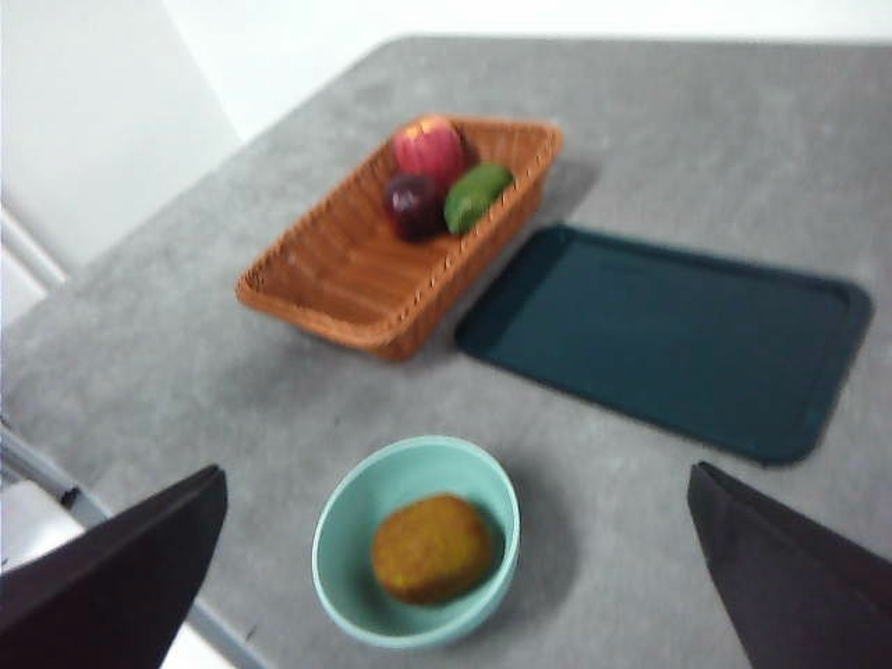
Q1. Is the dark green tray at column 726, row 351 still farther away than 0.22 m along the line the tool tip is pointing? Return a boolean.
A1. True

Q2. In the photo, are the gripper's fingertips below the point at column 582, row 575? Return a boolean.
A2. False.

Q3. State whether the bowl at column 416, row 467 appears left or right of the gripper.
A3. Left, no doubt.

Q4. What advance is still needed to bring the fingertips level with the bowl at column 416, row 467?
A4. I'd say 234 mm.

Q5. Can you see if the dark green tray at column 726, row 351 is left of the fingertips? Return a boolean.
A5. False

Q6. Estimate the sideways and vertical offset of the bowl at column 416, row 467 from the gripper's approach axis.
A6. You'd move 26 mm left and 150 mm down.

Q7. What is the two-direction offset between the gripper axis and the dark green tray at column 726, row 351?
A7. You'd move 184 mm right and 96 mm down.

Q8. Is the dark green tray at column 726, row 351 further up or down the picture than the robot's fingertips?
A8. In the picture, the dark green tray at column 726, row 351 appears further up.

